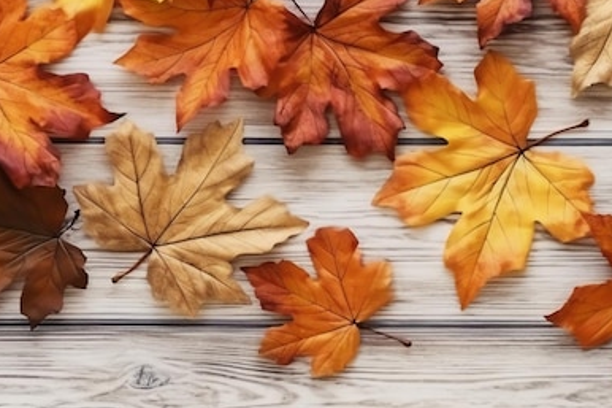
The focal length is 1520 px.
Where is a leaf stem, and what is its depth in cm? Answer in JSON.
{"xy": [555, 134], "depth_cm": 73.0}
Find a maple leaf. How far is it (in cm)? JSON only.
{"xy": [485, 177], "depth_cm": 72.2}
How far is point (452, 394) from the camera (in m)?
0.736
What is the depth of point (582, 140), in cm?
73.4
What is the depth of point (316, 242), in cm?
72.4
